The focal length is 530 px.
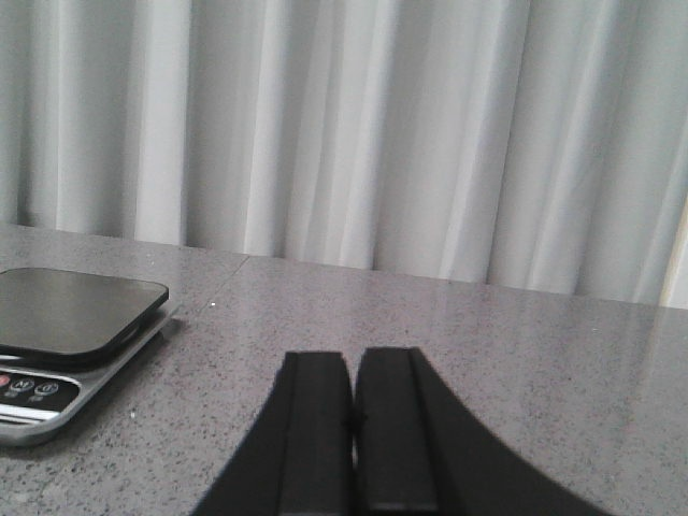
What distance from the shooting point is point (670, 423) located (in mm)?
409

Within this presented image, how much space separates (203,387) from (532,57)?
0.572 metres

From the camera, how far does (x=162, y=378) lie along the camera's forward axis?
381 millimetres

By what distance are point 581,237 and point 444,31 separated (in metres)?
0.331

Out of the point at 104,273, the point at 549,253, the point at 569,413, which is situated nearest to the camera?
the point at 569,413

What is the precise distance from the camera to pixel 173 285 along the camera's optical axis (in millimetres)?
578

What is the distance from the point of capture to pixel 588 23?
65.8cm

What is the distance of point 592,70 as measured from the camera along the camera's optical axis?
67.0 cm

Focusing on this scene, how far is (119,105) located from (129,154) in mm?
66

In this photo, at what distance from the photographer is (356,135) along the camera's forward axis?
28.01 inches

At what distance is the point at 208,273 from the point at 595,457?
44.6cm

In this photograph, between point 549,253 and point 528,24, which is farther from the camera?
point 549,253

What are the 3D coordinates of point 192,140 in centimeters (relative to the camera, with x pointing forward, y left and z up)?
(72.2, 20.1, 14.3)

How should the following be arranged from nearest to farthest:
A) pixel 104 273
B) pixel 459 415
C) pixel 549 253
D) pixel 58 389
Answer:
pixel 459 415 → pixel 58 389 → pixel 104 273 → pixel 549 253

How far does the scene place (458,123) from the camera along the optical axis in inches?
27.71

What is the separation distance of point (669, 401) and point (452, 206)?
359mm

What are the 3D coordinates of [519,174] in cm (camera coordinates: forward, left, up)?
(71.9, -24.2, 9.6)

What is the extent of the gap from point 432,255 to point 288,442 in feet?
2.248

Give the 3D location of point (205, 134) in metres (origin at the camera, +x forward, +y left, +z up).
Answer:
(0.729, 0.185, 0.152)

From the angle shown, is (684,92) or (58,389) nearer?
(58,389)

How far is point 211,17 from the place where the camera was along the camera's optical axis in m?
0.693

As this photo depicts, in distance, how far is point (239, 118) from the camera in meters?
0.727

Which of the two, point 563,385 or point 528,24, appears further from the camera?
point 528,24
